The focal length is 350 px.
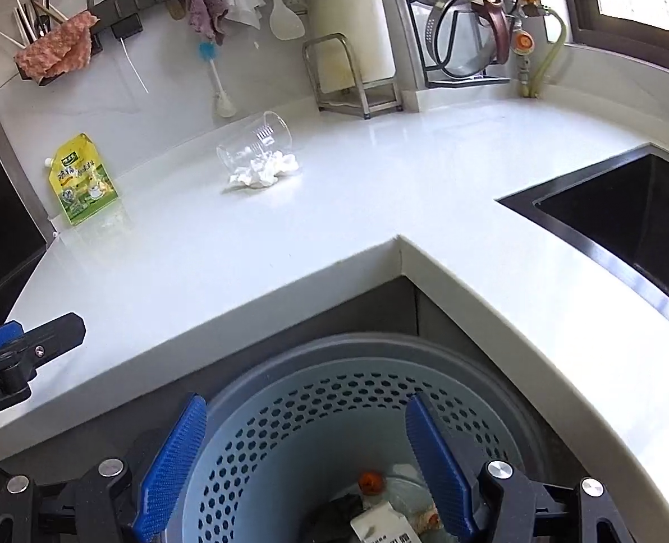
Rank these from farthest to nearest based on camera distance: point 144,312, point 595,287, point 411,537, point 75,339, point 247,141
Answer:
1. point 247,141
2. point 411,537
3. point 144,312
4. point 595,287
5. point 75,339

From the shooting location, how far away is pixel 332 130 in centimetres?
55.8

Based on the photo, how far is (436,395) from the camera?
0.262m

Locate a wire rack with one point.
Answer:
[466, 9]

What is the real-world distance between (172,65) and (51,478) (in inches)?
29.36

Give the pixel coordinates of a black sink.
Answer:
(653,249)

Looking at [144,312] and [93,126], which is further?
[93,126]

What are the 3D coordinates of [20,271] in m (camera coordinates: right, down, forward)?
(-0.670, -0.030, 0.515)

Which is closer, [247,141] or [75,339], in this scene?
[75,339]

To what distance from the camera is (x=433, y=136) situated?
1.424 feet

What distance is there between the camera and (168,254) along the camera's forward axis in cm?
32.0

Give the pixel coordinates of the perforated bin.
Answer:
(280, 422)

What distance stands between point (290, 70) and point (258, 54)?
0.082m

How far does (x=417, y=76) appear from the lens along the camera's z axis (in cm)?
53.7

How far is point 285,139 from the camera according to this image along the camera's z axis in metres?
0.481

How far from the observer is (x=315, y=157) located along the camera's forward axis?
1.457 ft

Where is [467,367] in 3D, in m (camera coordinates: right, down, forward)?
(0.093, 0.064, 0.219)

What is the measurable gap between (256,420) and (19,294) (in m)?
0.523

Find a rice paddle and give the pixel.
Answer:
(286, 24)

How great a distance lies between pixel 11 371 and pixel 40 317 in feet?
1.014

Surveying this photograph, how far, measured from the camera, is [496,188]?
0.285 metres
